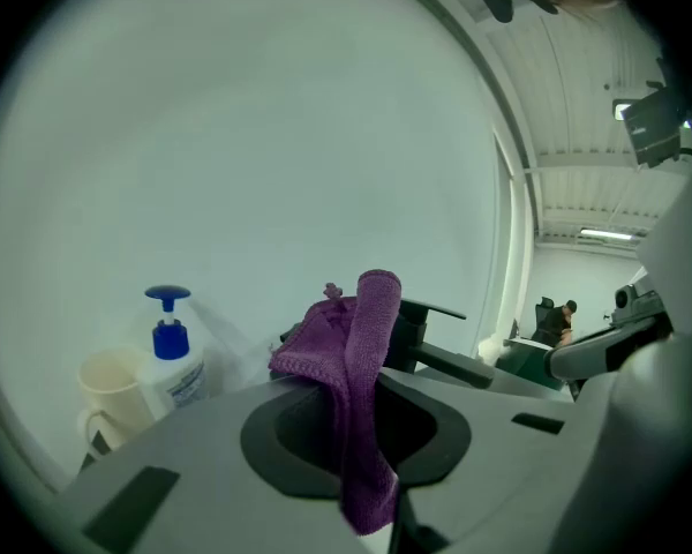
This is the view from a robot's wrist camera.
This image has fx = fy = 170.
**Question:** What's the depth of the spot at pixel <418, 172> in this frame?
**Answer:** 30.8 cm.

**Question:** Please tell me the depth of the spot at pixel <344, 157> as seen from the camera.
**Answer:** 22.1 cm.

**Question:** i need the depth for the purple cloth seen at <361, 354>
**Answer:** 8.9 cm.

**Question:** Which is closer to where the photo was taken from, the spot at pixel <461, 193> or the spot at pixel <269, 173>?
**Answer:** The spot at pixel <269, 173>.

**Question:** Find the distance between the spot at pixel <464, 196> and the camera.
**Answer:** 42.7 cm.

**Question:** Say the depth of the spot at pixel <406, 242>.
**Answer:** 31.0 cm.

